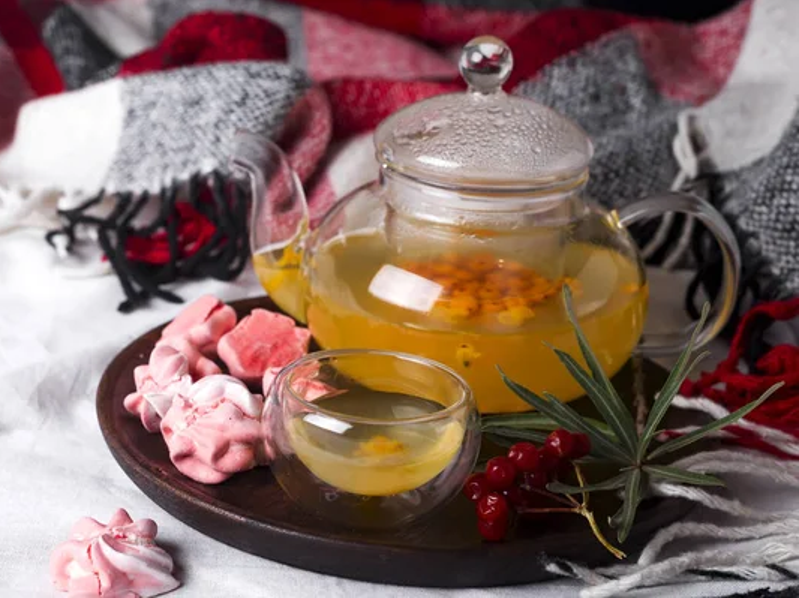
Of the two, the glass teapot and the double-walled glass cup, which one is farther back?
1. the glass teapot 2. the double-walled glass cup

1

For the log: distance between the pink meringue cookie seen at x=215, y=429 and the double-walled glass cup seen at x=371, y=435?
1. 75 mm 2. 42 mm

1

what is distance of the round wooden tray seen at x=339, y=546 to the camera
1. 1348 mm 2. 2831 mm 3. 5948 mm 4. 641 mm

4

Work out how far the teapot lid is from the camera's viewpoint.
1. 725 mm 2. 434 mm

1

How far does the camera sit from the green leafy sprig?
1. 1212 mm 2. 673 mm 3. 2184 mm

2

